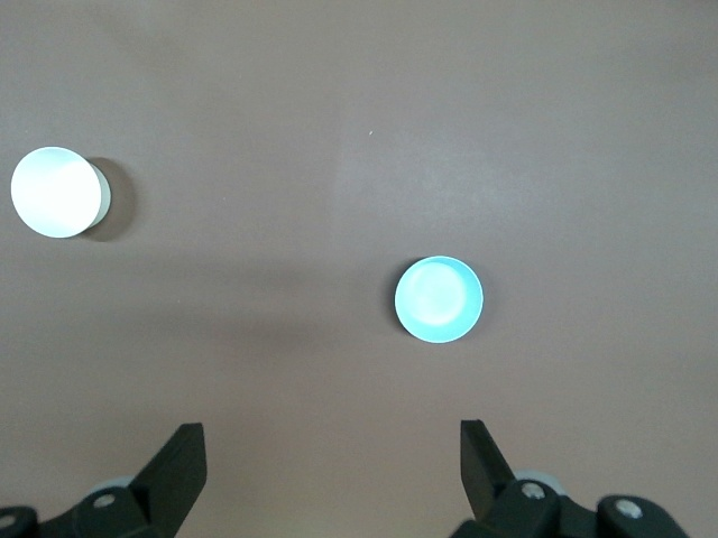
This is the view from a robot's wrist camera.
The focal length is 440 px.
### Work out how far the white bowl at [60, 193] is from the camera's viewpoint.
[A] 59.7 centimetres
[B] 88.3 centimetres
A

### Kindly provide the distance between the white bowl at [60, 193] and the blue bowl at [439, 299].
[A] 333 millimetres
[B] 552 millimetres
B

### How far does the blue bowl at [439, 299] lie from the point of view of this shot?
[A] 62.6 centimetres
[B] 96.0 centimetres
A

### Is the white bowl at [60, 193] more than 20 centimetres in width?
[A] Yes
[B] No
B

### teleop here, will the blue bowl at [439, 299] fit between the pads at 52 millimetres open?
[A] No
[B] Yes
A

